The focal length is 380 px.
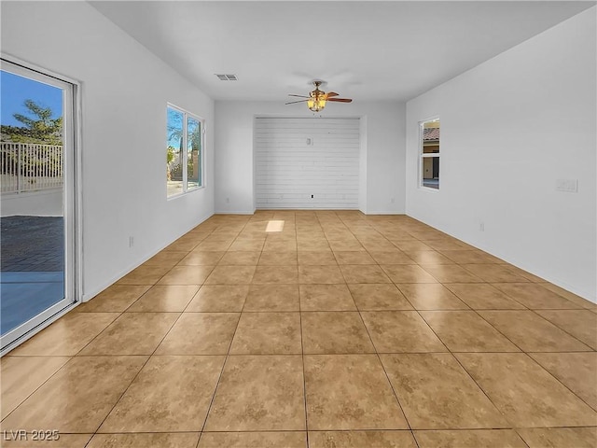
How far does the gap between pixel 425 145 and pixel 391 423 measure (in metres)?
7.21

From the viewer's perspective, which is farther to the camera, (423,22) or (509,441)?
(423,22)

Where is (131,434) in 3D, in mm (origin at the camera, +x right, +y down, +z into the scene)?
(-753, 952, 1737)

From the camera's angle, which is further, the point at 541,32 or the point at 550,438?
the point at 541,32

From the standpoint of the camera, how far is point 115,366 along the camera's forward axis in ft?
7.64

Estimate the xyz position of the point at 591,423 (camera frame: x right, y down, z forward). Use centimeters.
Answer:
(139, 94, 181)

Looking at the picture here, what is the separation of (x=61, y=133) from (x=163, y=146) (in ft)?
7.68

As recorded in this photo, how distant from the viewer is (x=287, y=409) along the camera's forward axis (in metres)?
1.93

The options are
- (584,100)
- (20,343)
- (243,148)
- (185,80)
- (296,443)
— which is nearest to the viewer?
(296,443)

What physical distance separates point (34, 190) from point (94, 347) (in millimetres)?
1267

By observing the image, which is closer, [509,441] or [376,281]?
[509,441]

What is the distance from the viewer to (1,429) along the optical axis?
1.75 metres

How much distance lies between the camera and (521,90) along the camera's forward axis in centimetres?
445

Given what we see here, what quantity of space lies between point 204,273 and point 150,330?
150 cm

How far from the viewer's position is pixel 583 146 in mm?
3578

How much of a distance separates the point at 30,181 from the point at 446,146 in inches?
234

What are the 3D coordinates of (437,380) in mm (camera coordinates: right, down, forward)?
(788, 889, 2186)

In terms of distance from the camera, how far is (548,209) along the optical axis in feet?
13.3

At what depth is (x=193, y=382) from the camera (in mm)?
2164

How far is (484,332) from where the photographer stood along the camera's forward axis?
2803mm

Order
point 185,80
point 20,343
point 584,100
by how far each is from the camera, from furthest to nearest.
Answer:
point 185,80, point 584,100, point 20,343

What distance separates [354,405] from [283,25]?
3.61m

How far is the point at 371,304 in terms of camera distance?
3361mm
